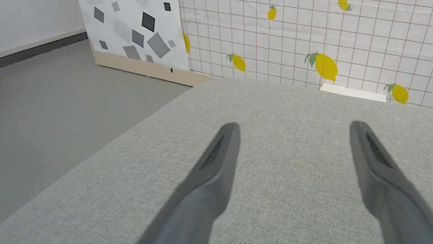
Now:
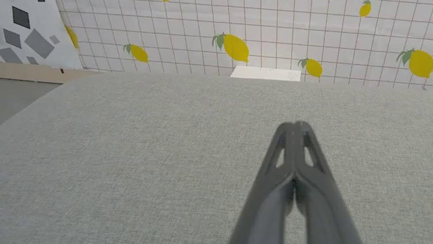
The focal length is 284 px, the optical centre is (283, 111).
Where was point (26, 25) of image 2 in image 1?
[151, 28]
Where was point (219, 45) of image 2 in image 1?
[311, 63]
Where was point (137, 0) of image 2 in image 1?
[246, 17]
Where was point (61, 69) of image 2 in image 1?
[171, 69]
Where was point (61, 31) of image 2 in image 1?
[179, 37]
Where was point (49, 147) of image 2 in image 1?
[208, 132]
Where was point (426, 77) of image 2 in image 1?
out of view
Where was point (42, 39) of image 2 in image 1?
[161, 42]
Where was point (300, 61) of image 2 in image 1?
[387, 86]
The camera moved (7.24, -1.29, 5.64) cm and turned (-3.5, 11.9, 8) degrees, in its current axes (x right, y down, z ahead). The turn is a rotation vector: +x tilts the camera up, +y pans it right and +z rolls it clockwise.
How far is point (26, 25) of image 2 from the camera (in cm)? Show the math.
Same point in image 1: (151, 28)
Lens distortion: too large to triangulate
Estimated depth ≈ 95.9 cm
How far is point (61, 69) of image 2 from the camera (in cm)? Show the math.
Same point in image 1: (171, 69)
Lens distortion: too large to triangulate
Estimated depth ≈ 105.6 cm
